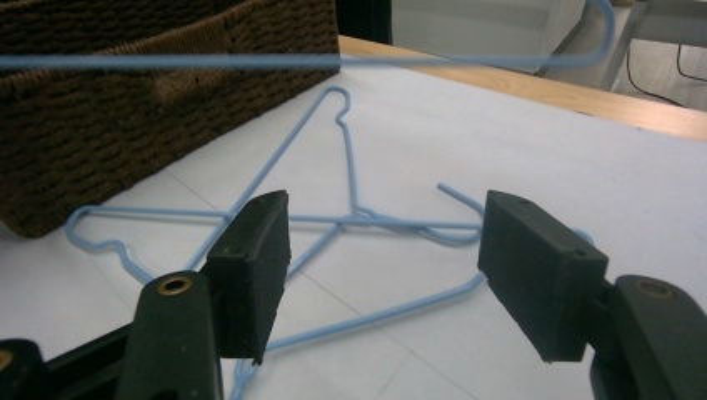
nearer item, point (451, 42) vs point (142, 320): point (142, 320)
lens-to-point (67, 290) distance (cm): 25.5
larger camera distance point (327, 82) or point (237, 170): point (327, 82)
